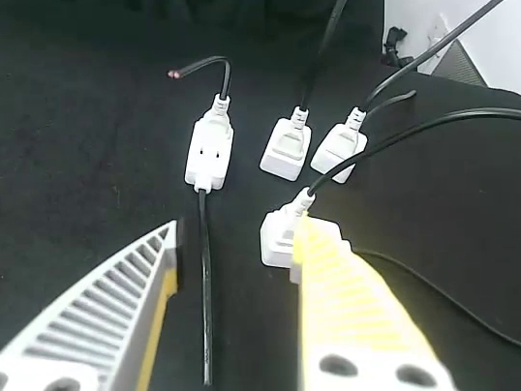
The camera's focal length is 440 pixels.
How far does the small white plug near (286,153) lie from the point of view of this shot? 31.1 cm
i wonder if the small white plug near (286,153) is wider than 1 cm Yes
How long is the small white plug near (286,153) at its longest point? 5.1 cm
